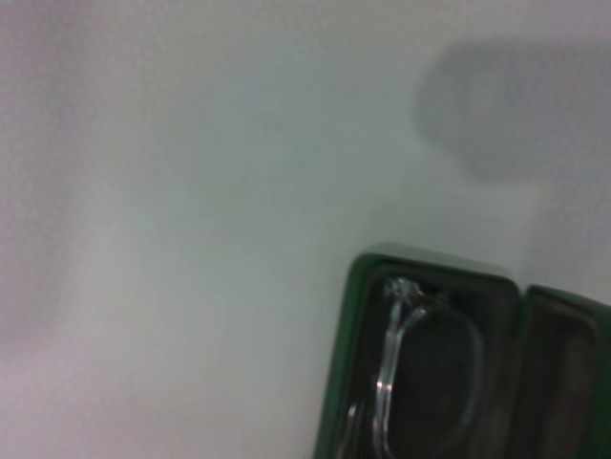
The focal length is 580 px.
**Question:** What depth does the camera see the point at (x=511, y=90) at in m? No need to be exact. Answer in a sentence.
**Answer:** The point at (x=511, y=90) sits about 0.22 m away.

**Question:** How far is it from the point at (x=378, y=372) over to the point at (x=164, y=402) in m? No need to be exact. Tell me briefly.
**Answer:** Somewhere around 0.08 m.

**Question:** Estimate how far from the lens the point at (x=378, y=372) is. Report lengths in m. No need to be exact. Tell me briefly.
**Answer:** 0.22 m.

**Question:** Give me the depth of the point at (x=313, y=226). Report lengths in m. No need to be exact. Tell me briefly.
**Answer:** 0.21 m.

